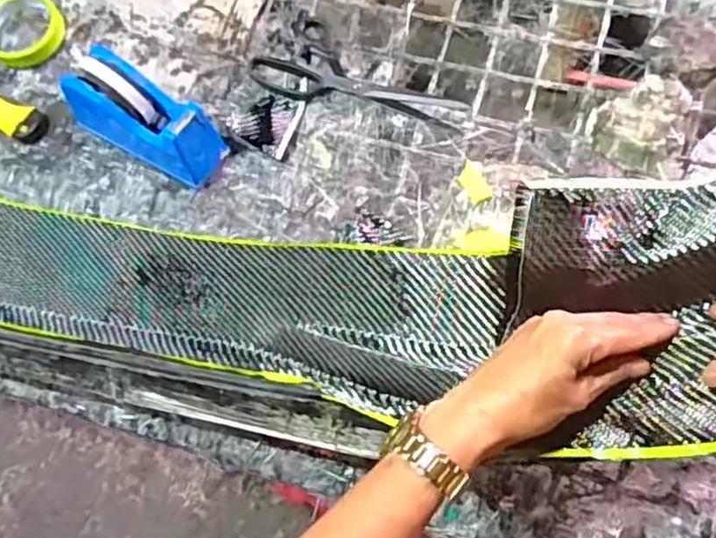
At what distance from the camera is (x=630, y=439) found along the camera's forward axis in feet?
1.466

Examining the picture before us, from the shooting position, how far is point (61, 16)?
31.82 inches

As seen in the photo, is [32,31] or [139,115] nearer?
[139,115]

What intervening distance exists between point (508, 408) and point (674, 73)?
42.2 cm

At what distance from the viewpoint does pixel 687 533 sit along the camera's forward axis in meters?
0.558

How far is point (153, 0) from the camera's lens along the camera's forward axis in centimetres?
80.7

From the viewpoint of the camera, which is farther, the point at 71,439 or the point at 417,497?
the point at 71,439

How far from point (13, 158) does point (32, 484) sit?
2.995 ft

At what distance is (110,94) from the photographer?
67.5cm

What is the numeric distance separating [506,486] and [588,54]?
0.463 meters

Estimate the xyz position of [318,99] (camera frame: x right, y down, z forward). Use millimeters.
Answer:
(-41, -186, 748)

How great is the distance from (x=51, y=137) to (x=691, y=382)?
2.261 feet

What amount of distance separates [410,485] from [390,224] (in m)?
0.342

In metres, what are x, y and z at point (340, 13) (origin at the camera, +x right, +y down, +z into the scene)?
(-0.018, -0.293, 0.780)

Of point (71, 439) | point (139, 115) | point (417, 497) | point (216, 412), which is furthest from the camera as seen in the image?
point (71, 439)

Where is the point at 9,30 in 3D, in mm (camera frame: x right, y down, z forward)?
(-405, -279, 816)

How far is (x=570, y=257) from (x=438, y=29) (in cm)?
38.9

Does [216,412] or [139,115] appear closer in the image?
[216,412]

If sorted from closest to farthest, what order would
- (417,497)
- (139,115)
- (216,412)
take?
(417,497) → (216,412) → (139,115)

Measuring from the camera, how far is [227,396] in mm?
555

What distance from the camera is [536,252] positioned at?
47.8 centimetres

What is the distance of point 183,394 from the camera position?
1.863 ft

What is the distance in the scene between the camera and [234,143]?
74.5 centimetres
